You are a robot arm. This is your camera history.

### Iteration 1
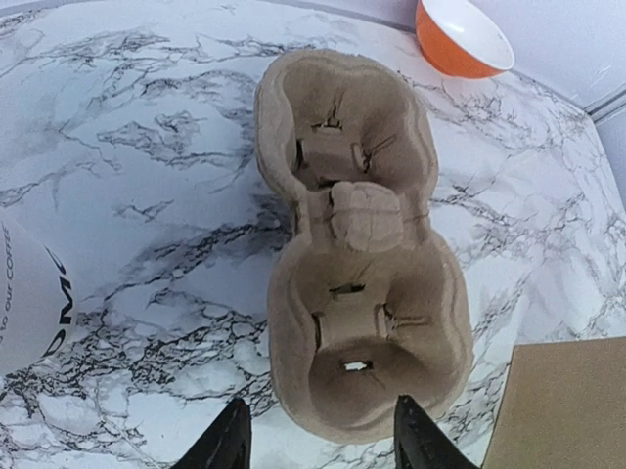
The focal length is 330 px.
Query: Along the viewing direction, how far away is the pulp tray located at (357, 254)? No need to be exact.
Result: 16 cm
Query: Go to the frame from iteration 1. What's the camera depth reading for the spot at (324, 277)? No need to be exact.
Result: 17 cm
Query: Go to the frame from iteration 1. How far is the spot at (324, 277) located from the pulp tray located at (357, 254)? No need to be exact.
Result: 3 cm

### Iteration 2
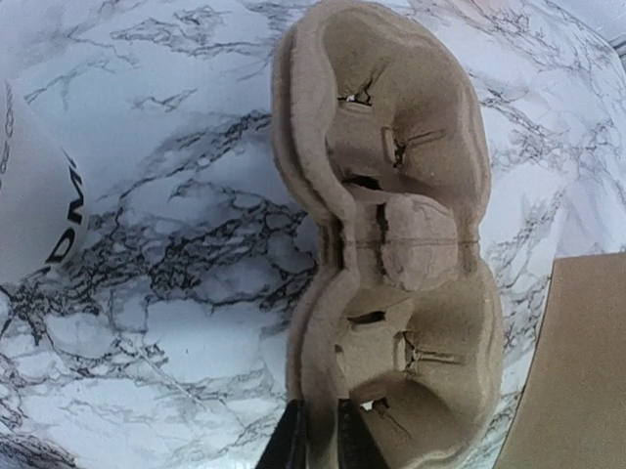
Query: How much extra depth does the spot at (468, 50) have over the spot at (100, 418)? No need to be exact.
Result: 9 cm
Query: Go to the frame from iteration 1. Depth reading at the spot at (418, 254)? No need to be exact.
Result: 17 cm
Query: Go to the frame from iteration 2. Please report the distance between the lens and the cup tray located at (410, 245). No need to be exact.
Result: 11 cm

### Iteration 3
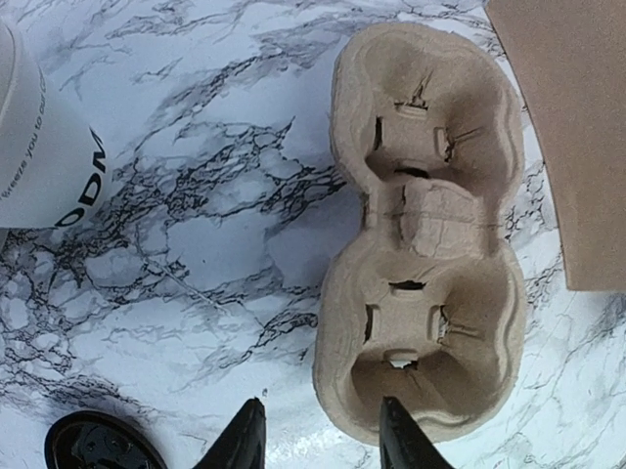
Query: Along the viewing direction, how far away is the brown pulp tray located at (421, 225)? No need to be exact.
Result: 13 cm
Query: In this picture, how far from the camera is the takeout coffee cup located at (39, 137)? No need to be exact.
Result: 9 cm
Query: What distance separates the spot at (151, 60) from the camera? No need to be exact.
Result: 18 cm

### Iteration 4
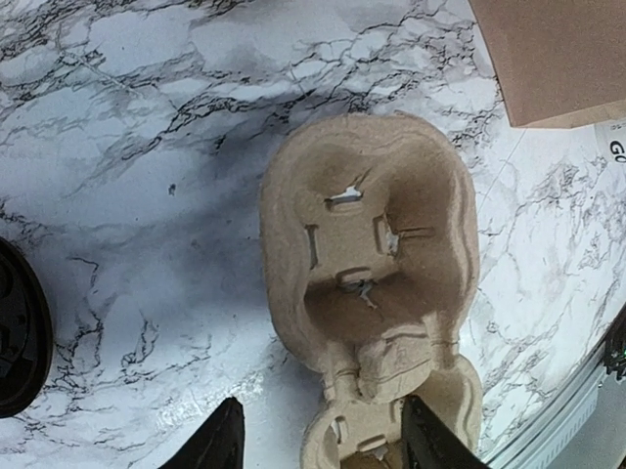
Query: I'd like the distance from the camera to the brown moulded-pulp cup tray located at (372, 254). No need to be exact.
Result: 17 cm
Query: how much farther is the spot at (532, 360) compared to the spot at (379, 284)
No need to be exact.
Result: 6 cm

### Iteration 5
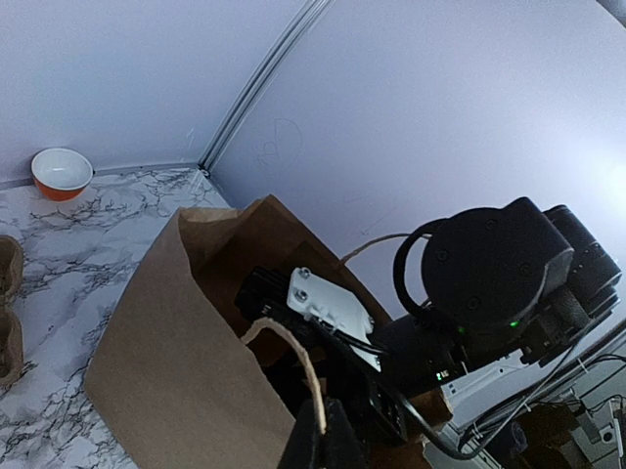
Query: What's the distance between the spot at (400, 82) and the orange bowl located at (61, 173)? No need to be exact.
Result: 69 cm
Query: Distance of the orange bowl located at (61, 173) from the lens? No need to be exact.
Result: 47 cm
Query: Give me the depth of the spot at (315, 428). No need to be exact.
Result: 7 cm
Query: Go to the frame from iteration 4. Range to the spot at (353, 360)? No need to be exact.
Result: 13 cm

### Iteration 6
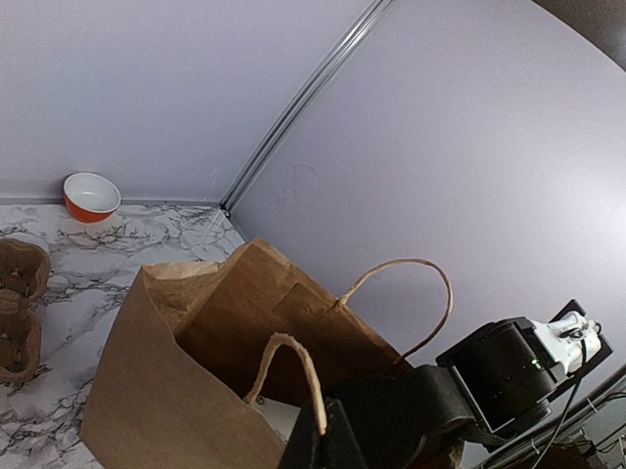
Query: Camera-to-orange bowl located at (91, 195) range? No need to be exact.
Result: 54 cm
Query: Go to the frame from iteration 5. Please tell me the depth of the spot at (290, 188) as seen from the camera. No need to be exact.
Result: 79 cm
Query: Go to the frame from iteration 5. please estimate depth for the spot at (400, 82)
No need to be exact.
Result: 63 cm
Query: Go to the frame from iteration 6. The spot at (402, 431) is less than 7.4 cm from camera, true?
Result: No
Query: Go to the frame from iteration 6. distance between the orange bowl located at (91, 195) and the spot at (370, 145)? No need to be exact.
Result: 62 cm
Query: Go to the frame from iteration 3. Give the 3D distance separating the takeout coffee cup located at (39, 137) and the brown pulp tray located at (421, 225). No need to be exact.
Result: 16 cm
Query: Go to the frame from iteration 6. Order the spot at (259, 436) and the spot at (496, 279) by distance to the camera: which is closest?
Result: The spot at (259, 436)
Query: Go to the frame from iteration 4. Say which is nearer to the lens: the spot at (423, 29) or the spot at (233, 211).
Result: The spot at (233, 211)
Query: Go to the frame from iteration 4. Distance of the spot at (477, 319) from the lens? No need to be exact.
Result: 21 cm
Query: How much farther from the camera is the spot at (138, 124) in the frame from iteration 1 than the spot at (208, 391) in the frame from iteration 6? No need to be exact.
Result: 4 cm
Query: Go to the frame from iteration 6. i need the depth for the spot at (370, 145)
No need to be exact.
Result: 74 cm
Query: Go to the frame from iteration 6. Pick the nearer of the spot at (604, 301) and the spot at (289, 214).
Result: The spot at (604, 301)
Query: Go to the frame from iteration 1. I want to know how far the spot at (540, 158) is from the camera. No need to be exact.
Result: 32 cm
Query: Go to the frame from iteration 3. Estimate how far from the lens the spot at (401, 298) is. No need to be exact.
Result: 18 cm
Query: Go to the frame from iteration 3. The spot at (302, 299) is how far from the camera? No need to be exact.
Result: 18 cm
